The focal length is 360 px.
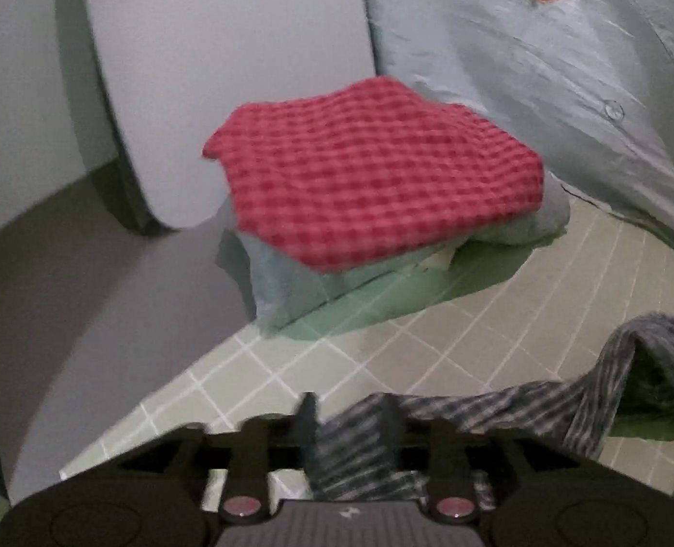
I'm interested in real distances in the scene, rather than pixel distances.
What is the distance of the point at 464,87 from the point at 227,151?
0.39 m

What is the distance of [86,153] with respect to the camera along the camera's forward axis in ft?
1.28

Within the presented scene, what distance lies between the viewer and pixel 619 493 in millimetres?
45

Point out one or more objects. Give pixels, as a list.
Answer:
- shirt (518,409)

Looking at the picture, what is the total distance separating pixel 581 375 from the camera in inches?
8.90

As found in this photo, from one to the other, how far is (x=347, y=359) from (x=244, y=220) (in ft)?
0.40

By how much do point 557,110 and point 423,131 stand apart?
9.94 inches

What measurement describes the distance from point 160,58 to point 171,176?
14.7cm

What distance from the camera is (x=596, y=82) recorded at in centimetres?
31.8

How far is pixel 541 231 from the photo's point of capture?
1.109ft

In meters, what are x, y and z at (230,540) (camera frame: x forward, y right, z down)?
(0.045, -0.018, 0.043)

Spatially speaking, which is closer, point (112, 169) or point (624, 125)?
point (624, 125)

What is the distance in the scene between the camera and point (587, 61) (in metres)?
0.31

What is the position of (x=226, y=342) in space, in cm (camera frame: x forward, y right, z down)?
(27.8, -8.9, 5.4)

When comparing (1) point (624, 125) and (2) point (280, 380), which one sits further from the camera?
(1) point (624, 125)

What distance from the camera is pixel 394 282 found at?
0.31 metres

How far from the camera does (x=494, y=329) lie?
26.7 cm
